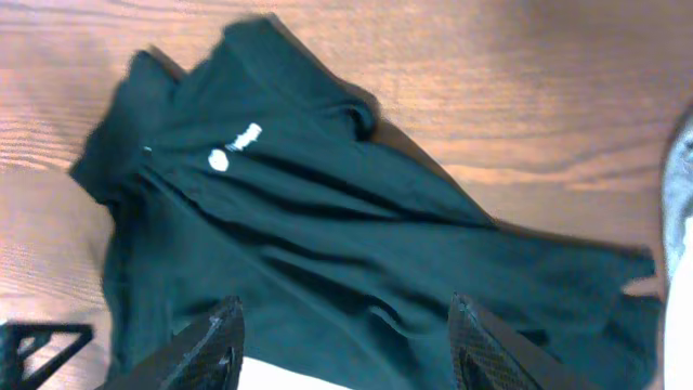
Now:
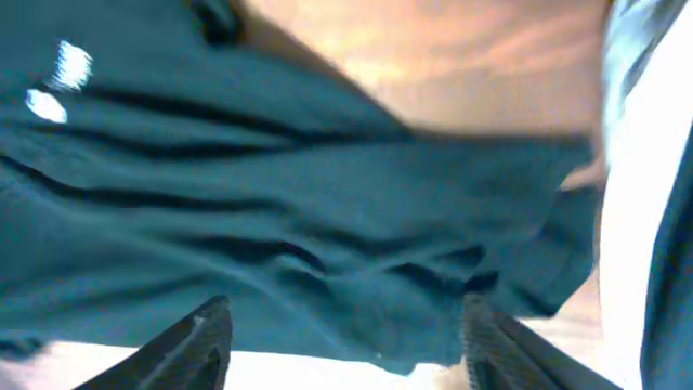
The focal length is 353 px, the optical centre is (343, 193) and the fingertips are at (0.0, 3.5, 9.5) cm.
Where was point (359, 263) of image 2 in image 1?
[434, 325]
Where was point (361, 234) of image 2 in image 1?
[440, 301]
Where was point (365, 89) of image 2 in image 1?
[461, 186]
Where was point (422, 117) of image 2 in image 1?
[504, 214]
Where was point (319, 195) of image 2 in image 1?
[411, 262]
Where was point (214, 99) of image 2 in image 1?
[344, 174]
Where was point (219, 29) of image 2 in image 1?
[360, 128]
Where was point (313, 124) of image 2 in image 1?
[414, 205]
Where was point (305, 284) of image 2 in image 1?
[388, 336]
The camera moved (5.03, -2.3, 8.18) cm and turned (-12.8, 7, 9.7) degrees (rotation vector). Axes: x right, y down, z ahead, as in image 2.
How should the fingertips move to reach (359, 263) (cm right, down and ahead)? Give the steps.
Match in image 1: (434, 325)
Lens distortion: small
With the camera's turn undone = (434, 325) rotated by (12.8, -7, -9.7) degrees = (399, 227)
Disparity in x = 399 - 359 = 40 px
Pixels from centre = 399 - 343 = 56 px
Depth = (focal length × move right - pixels from centre × move ahead) / disparity = (353 × 5.03 - 56 × 8.18) / 40 = (1775.59 - 458.08) / 40 = 1317.51 / 40 = 32.9 cm
Right of the camera = (x - centre x) × depth / focal length = (359 - 343) × 32.9 / 353 = 1.5 cm
Down from the camera = (y - centre y) × depth / focal length = (263 - 193) × 32.9 / 353 = 6.5 cm
From the fingertips = (right, down, depth) - fingertips = (1.5, 6.5, 32.9) - (0.0, 3.5, 9.5) = (1.5, 3.0, 23.4) cm
Between the fingers? no
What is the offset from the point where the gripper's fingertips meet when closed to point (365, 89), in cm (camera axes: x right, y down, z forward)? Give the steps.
Match in image 1: (461, 186)
Lens distortion: small
With the camera's turn undone = (461, 186) rotated by (12.8, -7, -9.7) degrees = (408, 91)
Disparity in x = 408 - 365 = 43 px
Pixels from centre = 408 - 343 = 65 px
Depth = (focal length × move right - pixels from centre × move ahead) / disparity = (353 × 5.03 - 65 × 8.18) / 43 = (1775.59 - 531.7) / 43 = 1243.89 / 43 = 28.9 cm
Right of the camera = (x - centre x) × depth / focal length = (365 - 343) × 28.9 / 353 = 1.8 cm
Down from the camera = (y - centre y) × depth / focal length = (89 - 193) × 28.9 / 353 = -8.5 cm
From the fingertips = (right, down, depth) - fingertips = (1.8, -8.5, 28.9) - (0.0, 3.5, 9.5) = (1.8, -12.0, 19.4) cm
Between the fingers? no
